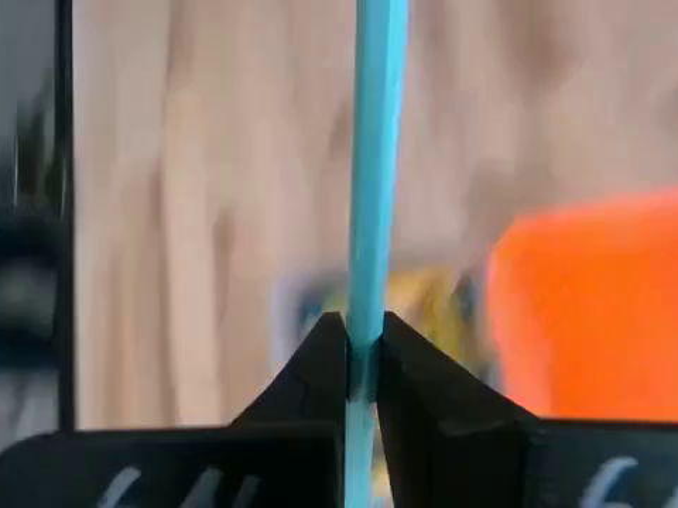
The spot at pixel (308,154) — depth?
0.329 m.
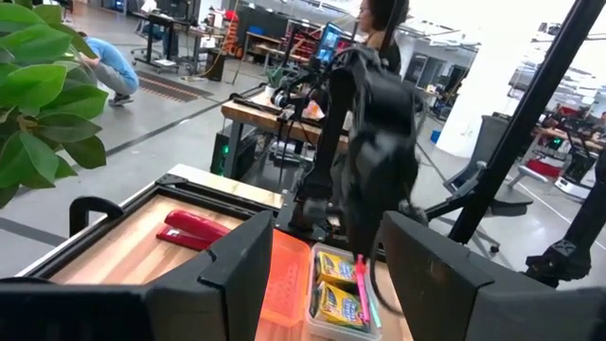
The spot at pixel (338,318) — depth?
0.554 m.
